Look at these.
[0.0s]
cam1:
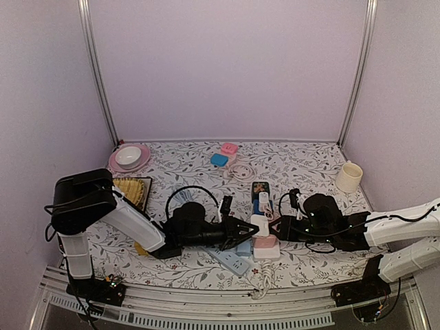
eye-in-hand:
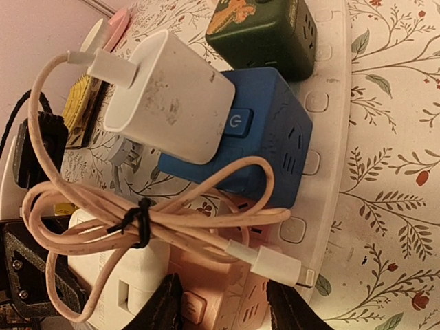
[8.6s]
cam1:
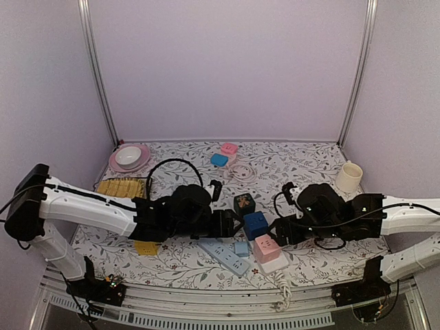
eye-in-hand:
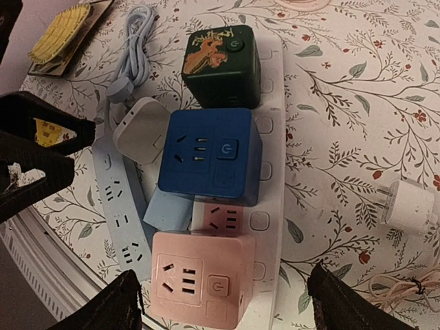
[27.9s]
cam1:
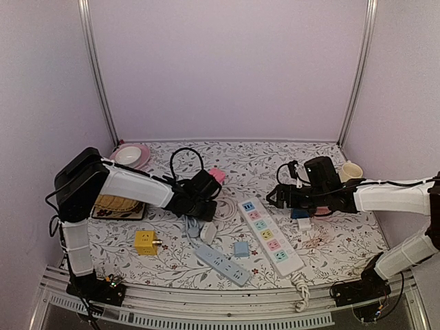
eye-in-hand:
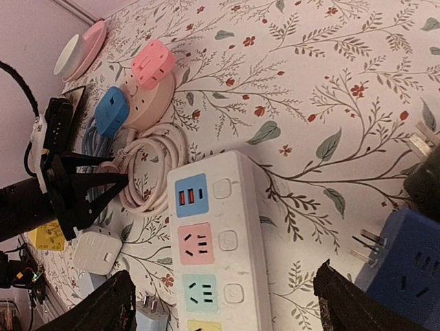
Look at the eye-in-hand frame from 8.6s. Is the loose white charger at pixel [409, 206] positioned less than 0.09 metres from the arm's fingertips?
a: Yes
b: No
b: No

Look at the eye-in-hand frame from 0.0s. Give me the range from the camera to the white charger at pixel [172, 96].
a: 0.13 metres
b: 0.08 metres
b: 0.08 metres

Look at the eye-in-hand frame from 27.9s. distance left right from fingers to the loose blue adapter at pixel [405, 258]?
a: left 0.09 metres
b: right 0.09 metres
b: right 0.09 metres

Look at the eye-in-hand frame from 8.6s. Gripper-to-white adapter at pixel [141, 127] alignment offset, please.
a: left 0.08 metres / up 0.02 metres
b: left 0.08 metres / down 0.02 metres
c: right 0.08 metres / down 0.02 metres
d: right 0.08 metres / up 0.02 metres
a: left 0.08 metres / up 0.02 metres

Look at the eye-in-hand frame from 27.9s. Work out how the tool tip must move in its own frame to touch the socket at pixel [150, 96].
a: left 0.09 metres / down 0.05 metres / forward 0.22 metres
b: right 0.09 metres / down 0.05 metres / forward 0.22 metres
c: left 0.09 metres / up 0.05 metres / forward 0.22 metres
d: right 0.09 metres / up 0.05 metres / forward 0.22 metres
c: left 0.09 metres / up 0.05 metres / forward 0.22 metres

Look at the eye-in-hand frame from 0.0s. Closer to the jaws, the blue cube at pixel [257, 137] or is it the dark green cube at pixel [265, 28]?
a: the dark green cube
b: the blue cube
b: the blue cube

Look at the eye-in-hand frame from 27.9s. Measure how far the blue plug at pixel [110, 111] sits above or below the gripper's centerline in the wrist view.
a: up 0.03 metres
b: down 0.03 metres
a: up 0.03 metres

